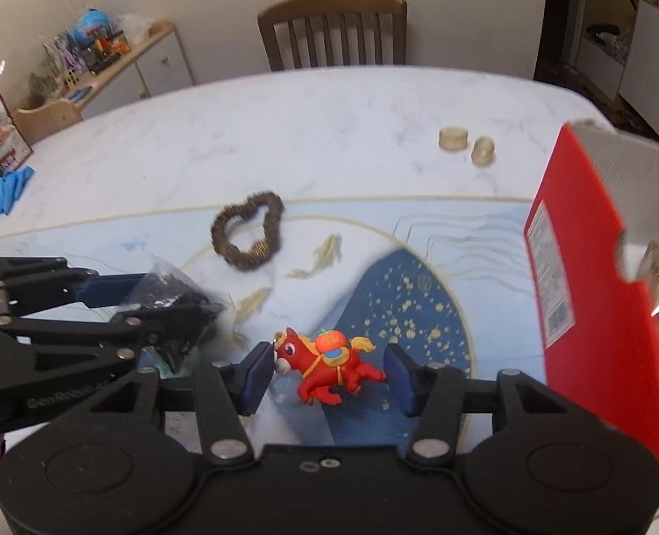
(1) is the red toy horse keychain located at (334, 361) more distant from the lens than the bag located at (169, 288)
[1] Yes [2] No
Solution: [2] No
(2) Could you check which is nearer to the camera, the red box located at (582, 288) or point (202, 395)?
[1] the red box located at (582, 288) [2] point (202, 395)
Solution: [2] point (202, 395)
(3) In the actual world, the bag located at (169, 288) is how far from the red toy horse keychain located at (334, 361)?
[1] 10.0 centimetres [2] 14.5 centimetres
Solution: [1] 10.0 centimetres
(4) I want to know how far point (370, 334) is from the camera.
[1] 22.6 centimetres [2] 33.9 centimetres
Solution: [1] 22.6 centimetres
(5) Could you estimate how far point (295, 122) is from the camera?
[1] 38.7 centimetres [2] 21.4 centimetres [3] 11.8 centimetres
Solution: [1] 38.7 centimetres
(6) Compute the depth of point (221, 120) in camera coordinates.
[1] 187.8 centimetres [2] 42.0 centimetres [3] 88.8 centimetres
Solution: [2] 42.0 centimetres
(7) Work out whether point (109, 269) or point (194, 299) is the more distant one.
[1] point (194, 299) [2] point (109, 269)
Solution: [2] point (109, 269)
